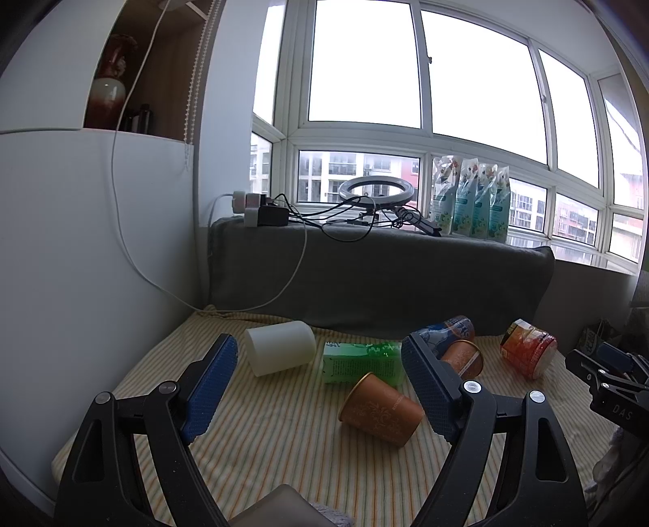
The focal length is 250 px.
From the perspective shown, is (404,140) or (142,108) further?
(404,140)

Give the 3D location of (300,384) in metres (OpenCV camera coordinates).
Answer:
(-0.029, 0.168, 0.338)

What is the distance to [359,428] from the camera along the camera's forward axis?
9.45 inches

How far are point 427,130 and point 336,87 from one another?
522 mm

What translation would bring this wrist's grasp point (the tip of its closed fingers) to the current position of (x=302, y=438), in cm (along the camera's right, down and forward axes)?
(-2.1, 16.2, 11.4)

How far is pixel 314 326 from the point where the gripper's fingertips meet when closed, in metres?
0.398

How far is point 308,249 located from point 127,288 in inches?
14.06

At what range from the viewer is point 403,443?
20.8cm

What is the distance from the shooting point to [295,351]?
0.348 meters

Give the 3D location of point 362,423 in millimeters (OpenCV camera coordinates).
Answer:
(46, 169, 234)

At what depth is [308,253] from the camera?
0.494 m

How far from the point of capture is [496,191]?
0.580m

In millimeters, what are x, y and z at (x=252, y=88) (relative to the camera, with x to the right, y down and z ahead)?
(-230, -620, 665)

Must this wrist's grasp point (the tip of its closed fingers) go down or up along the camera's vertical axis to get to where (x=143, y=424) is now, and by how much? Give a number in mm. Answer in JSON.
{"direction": "down", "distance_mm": 17}

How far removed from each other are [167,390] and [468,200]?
29.12 inches

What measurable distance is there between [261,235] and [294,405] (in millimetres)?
341

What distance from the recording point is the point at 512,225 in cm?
112.1

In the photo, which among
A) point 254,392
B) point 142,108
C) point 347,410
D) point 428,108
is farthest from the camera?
point 428,108

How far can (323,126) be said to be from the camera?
110.9 cm

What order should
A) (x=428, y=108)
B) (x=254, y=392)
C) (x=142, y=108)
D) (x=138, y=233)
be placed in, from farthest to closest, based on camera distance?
(x=428, y=108), (x=142, y=108), (x=138, y=233), (x=254, y=392)

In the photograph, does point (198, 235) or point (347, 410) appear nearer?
point (347, 410)

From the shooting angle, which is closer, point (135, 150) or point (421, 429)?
point (421, 429)

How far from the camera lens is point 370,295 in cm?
49.8

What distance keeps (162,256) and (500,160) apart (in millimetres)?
1541

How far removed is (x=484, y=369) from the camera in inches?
13.54

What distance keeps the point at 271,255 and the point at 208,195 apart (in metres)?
0.242

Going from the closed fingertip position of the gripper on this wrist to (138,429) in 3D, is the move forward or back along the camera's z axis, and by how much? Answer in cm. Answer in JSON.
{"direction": "back", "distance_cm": 7.5}
